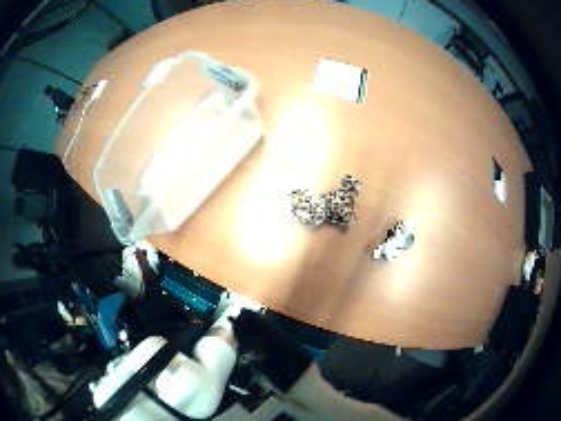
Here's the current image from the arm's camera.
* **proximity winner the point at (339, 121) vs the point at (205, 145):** The point at (205, 145)
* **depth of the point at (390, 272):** 387 millimeters
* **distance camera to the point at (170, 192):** 286 millimeters
